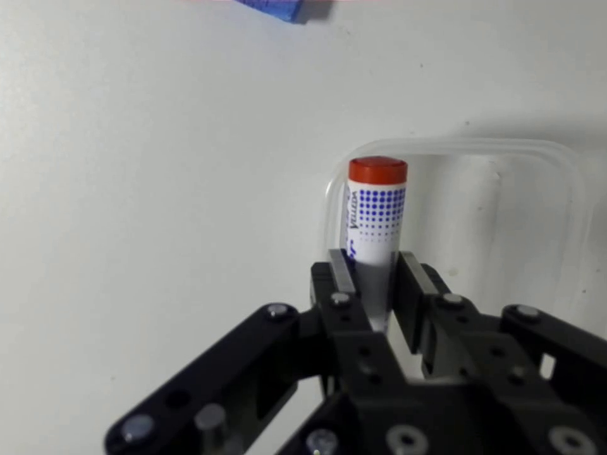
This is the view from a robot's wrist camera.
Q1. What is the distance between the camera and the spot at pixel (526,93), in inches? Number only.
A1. 9.1

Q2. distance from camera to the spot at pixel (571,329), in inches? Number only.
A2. 4.6

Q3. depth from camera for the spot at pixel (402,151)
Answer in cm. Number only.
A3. 24.0

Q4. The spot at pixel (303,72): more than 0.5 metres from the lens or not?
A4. no

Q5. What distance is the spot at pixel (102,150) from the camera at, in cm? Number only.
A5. 23.8

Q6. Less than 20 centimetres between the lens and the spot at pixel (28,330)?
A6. no

